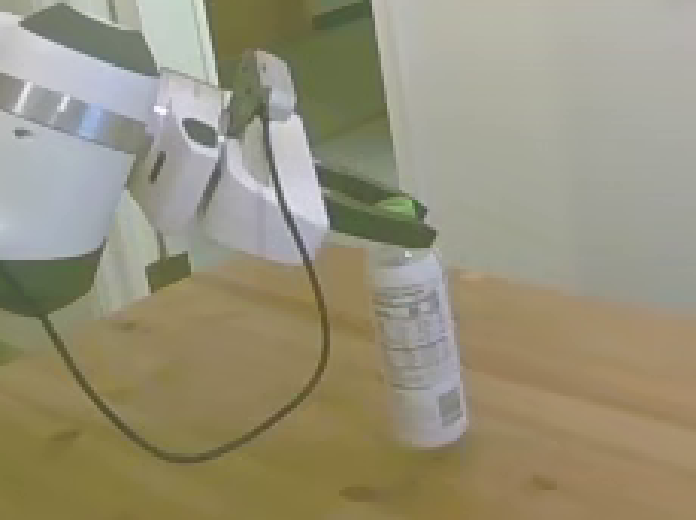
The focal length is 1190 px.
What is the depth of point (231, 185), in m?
0.743
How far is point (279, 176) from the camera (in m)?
0.797
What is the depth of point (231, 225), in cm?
74.8
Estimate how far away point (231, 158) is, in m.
0.763
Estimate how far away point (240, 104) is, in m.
0.894
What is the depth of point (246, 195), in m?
0.743
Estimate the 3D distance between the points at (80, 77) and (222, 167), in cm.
11.8
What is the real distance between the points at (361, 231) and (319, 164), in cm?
6.4
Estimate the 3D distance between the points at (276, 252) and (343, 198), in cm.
9.1
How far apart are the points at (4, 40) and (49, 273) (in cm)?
13.9
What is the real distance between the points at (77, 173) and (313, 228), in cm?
15.5
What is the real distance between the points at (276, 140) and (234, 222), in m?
0.121
